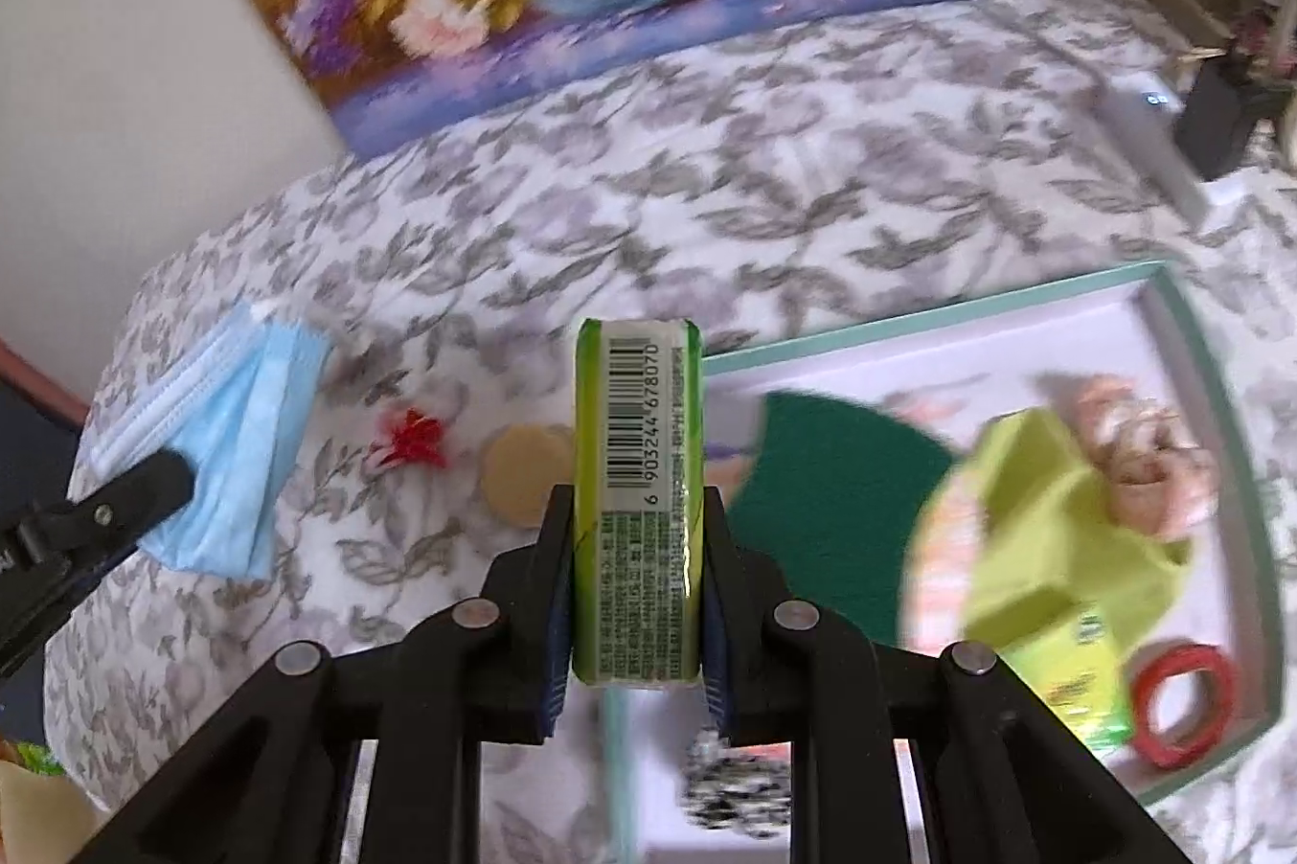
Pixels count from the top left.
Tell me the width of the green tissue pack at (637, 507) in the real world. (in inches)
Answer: approx. 0.8 in
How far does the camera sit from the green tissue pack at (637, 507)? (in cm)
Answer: approx. 9.5 cm
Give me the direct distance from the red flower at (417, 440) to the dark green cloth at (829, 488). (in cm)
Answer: approx. 22.6 cm
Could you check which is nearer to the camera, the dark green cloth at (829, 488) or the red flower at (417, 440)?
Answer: the dark green cloth
